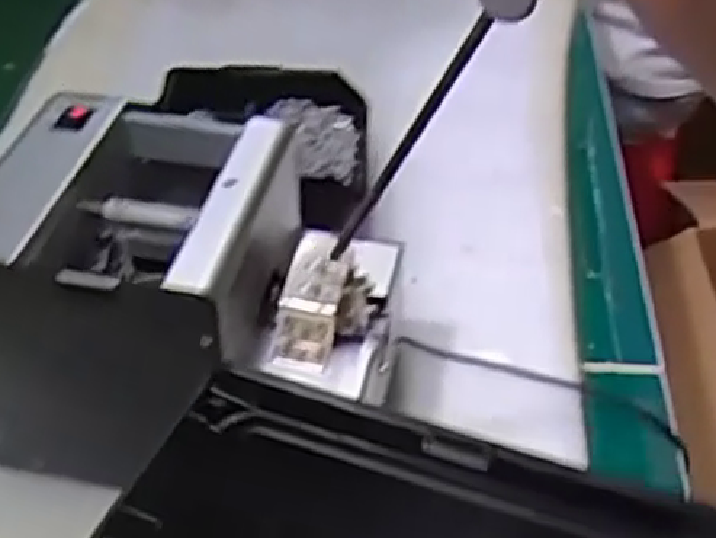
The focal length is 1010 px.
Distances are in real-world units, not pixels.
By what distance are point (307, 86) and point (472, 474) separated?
39.3 centimetres

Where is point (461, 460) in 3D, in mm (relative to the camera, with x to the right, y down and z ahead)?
(34, 62, 329)

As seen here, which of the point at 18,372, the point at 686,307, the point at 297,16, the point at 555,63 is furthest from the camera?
the point at 686,307

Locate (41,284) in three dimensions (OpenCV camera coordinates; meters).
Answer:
(-0.126, 0.006, 0.402)

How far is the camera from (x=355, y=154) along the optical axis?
627mm

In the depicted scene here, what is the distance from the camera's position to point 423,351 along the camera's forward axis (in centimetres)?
55.9

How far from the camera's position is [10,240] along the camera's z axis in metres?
0.49

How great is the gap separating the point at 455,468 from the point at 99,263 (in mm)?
235

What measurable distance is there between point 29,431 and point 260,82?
11.13 inches

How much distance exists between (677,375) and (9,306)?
30.59 inches

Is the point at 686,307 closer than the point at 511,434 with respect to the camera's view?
No

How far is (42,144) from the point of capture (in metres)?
0.48

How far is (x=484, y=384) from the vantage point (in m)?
0.55

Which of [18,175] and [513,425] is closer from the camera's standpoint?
[18,175]

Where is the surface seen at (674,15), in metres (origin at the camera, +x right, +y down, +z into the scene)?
(0.092, -0.073, 0.291)

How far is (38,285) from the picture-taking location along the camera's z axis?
0.40 m

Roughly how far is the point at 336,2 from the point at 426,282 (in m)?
0.35

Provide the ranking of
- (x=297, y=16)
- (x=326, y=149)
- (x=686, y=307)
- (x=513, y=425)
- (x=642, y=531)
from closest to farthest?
(x=642, y=531)
(x=513, y=425)
(x=326, y=149)
(x=297, y=16)
(x=686, y=307)

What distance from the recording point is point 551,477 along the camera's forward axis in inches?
12.69

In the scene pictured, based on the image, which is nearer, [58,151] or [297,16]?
[58,151]

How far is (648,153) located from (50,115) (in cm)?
96.0

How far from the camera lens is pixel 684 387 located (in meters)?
1.03

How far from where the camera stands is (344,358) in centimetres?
45.9
